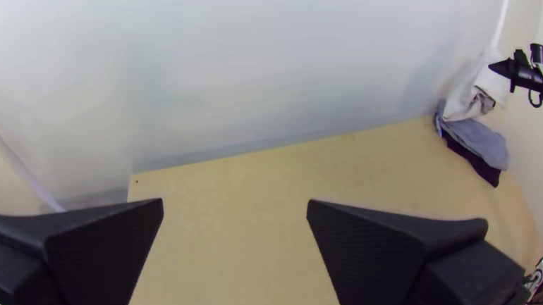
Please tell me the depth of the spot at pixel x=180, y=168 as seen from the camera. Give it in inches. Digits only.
23.1
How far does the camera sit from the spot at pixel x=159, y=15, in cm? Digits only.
37.2
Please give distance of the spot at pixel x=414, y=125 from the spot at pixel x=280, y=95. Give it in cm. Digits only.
45.4
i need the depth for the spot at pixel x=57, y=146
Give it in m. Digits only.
0.483
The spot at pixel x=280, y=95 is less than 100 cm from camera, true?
yep
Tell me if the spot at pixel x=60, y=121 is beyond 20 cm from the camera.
yep
